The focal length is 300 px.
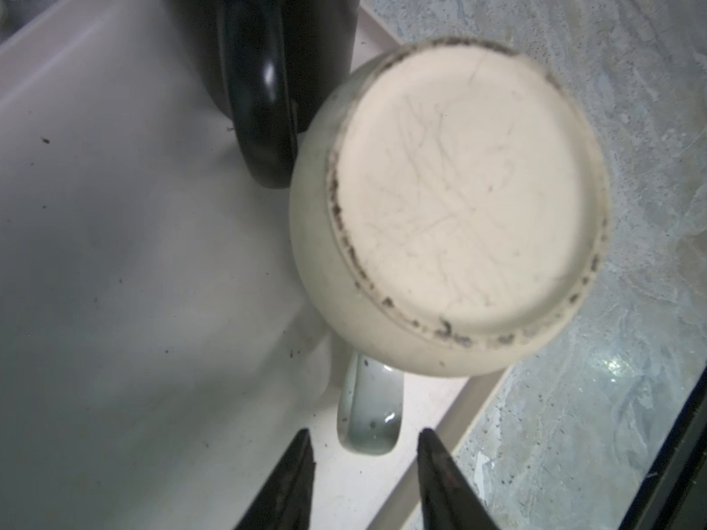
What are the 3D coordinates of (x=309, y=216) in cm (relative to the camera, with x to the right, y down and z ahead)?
(-1.0, -1.0, 6.8)

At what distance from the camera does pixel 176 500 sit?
0.445 ft

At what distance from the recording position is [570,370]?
0.544ft

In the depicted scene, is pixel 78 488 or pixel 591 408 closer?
pixel 78 488

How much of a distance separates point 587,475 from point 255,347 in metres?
0.195

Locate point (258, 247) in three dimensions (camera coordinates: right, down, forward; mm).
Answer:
(-48, -8, 152)

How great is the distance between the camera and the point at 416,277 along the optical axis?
6.3cm

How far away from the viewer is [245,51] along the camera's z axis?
8.0cm

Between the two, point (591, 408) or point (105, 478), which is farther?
point (591, 408)

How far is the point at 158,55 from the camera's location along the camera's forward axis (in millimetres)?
156

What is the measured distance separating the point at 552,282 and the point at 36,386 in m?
0.203

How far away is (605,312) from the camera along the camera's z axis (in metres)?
0.173

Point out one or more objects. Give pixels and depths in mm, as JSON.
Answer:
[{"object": "cream mug", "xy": [464, 192], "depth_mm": 67}]

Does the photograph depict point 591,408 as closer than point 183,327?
No

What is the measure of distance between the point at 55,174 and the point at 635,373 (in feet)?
1.067

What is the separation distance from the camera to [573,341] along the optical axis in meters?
0.168

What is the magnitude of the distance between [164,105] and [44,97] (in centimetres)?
5.2

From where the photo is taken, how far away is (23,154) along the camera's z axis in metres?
0.145
